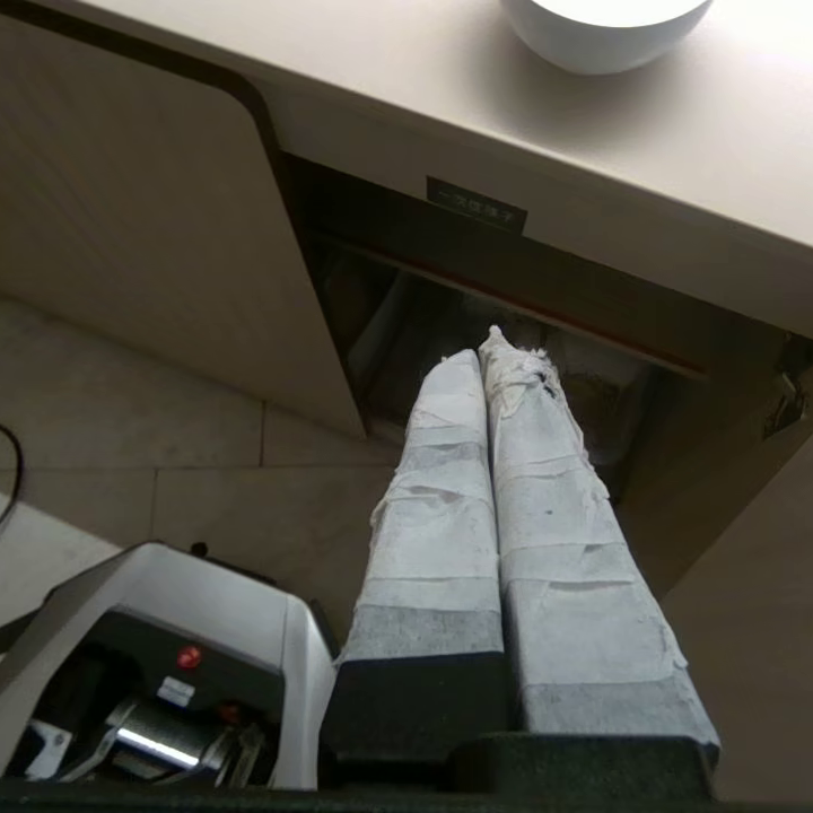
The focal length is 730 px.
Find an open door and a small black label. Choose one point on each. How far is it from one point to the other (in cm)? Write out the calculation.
Open door: pixel (783, 587), depth ≈ 43.6 cm
Small black label: pixel (477, 204), depth ≈ 47.1 cm
Difference across the image ≈ 30.1 cm
Depth difference = 47.1 - 43.6 = 3.5 cm
Distance = √(difference across the image² + depth difference²) = √(30.1² + 3.5²) = 30.3 cm
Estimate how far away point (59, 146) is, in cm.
60.4
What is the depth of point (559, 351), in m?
1.010
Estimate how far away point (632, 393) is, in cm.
101.5
